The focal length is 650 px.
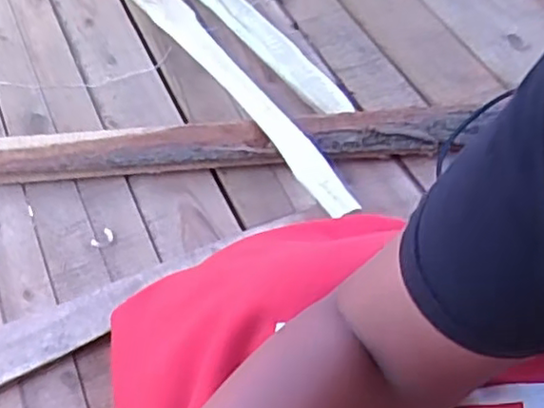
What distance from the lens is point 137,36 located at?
809 mm

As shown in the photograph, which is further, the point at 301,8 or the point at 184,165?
the point at 301,8

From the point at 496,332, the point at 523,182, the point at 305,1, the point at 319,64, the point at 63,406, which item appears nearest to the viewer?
the point at 523,182

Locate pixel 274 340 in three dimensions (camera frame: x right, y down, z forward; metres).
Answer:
(0.001, 0.076, 0.362)

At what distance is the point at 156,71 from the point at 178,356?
41.2cm

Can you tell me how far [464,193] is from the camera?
283mm

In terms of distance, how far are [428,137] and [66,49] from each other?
0.439 m

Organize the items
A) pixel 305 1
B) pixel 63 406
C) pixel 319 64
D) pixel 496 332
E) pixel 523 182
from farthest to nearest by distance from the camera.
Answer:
pixel 305 1
pixel 319 64
pixel 63 406
pixel 496 332
pixel 523 182

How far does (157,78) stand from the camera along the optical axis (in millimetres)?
768

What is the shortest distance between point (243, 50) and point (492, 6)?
0.339m

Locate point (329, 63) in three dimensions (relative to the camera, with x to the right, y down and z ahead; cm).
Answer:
(6.8, -17.1, 80.8)

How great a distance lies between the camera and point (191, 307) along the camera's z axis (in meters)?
0.490

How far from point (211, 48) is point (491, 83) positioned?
1.079 ft

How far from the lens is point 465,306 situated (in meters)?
0.276

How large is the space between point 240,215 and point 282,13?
1.092ft

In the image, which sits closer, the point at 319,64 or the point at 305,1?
the point at 319,64

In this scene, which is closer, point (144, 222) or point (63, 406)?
point (63, 406)

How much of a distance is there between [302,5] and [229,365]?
570mm

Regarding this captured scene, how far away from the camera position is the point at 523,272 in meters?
0.251

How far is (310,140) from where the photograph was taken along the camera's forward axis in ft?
2.221

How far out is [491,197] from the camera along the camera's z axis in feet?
0.868

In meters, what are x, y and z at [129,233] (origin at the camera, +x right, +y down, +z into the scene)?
(-0.141, 0.029, 0.631)

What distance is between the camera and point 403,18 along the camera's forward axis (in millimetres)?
847
